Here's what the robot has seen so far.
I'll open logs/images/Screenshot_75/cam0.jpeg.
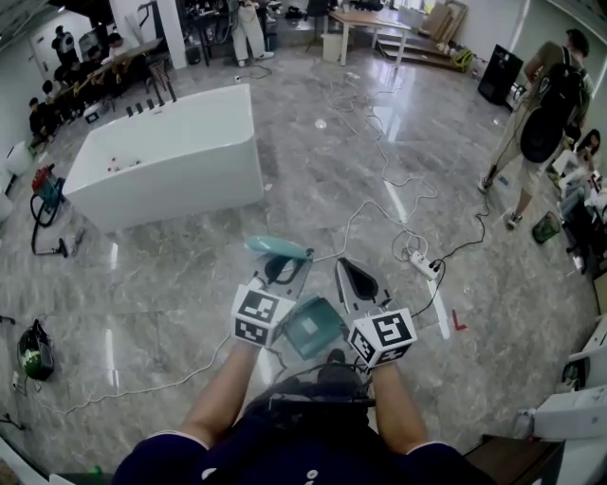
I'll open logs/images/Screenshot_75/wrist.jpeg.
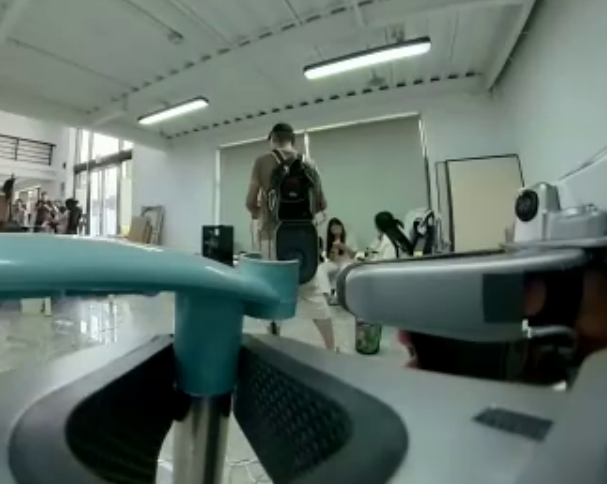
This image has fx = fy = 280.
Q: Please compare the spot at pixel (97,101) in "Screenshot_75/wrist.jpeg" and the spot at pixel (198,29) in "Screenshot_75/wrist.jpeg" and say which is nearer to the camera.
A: The spot at pixel (198,29) in "Screenshot_75/wrist.jpeg"
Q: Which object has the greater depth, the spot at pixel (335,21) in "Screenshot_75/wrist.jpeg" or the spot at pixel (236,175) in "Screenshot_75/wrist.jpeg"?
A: The spot at pixel (236,175) in "Screenshot_75/wrist.jpeg"
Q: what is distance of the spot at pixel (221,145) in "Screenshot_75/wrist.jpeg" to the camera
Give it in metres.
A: 4.85 m
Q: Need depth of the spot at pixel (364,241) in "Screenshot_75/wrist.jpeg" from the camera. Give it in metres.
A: 4.49 m
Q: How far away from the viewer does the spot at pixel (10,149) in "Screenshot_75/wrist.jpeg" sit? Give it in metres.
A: 4.47 m
